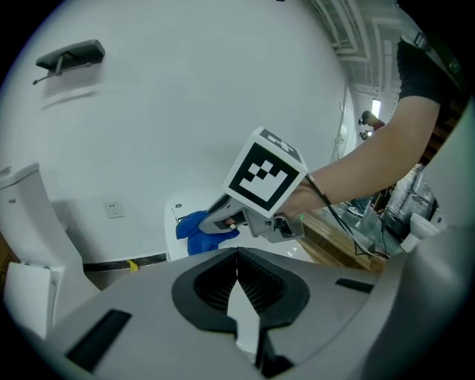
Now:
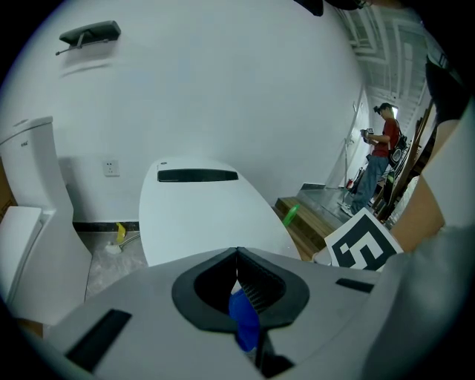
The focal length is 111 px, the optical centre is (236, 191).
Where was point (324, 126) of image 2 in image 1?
[317, 132]
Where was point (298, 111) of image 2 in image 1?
[294, 124]
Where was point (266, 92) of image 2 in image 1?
[265, 111]
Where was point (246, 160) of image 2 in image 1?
hidden
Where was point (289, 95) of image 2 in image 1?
[284, 110]
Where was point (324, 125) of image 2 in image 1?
[316, 132]
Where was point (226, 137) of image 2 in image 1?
[231, 163]
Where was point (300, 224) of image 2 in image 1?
[307, 230]
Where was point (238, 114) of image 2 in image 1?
[241, 138]
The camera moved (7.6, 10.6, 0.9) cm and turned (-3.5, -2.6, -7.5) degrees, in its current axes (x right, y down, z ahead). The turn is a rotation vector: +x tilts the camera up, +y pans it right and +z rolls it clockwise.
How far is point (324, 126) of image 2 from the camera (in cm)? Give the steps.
Same point in image 1: (317, 132)
Lens distortion: too large to triangulate
Estimated depth ≈ 89.4 cm
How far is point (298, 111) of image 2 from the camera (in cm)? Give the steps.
Same point in image 1: (294, 124)
Lens distortion: too large to triangulate
Estimated depth ≈ 67.2 cm
